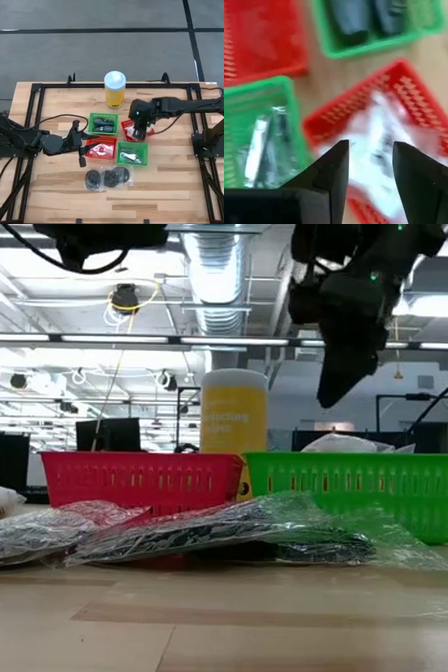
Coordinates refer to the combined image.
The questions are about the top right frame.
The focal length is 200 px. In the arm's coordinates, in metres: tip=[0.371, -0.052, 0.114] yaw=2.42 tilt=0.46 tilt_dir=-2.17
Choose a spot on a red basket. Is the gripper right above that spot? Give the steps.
Red basket: pixel (425, 112)
Where the gripper would land: (369, 143)
Offset right in the image ~ 0.054 m
Offset up in the image ~ 0.028 m
Image right, in the arm's axes = (cos(yaw), sin(yaw)) = (cos(2.42), sin(2.42)) = (-0.751, 0.661)
Image up, in the arm's axes = (-sin(yaw), cos(yaw)) = (-0.661, -0.751)
Move = offset right * image right + offset up * image up = 0.054 * (-0.751, 0.661) + 0.028 * (-0.661, -0.751) = (-0.059, 0.015) m
Goal = tip + move = (0.371, -0.052) + (-0.059, 0.015) = (0.312, -0.037) m
Distance to move = sqrt((-0.059)**2 + 0.015**2) = 0.061 m
Lined up (within 0.02 m)? 0.061 >= 0.02, so no
